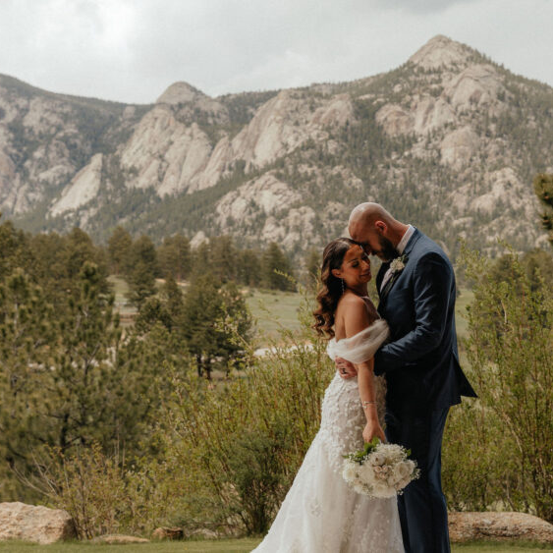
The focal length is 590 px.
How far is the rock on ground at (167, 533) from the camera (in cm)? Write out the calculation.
Edges: (151, 533), (184, 534)
Actual size ≈ 35.6 cm
Size in pixels = √((184 − 151)² + (534 − 533)²) = 33 px
Depth = focal length × actual size / size in pixels = 590 × 35.6 / 33 = 636.5 cm
